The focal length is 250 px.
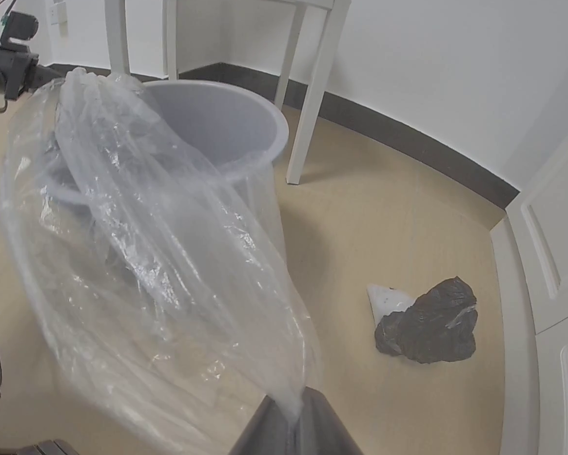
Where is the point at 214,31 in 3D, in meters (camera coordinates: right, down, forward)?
(-0.240, -0.682, 0.753)

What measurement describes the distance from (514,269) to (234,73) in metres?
1.062

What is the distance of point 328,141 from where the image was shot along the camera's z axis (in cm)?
74.5

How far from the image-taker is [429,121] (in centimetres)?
71.4

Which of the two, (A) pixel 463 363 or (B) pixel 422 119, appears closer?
(A) pixel 463 363

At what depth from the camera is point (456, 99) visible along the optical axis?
24.96 inches

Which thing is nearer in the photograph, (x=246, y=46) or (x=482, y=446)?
(x=482, y=446)

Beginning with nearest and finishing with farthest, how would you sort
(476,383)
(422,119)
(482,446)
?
(482,446), (476,383), (422,119)

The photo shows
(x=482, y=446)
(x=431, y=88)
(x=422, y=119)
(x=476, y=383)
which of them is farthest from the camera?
(x=422, y=119)

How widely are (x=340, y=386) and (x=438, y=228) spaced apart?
468 mm

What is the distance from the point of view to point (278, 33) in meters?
0.732

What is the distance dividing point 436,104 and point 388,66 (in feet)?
0.608

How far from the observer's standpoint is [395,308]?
0.332 metres

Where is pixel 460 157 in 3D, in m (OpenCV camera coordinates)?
(0.582, -0.246, 0.726)

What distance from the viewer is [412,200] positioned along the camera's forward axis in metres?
0.625

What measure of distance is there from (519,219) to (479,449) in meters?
0.521

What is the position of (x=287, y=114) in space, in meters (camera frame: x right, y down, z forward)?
(0.010, -0.378, 0.823)

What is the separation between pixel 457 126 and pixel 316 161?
48.5 centimetres

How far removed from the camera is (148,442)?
20.9 cm

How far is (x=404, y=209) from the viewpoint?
1.938ft

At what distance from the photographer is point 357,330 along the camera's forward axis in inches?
14.03

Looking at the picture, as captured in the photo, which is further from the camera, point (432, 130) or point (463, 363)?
point (432, 130)

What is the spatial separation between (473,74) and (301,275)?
0.756 m
